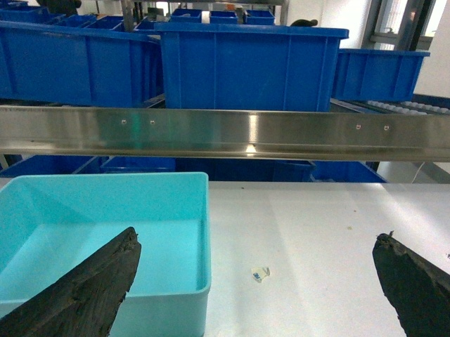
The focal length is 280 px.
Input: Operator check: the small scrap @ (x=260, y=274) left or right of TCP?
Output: right
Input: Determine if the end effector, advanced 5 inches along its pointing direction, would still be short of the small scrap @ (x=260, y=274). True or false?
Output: true
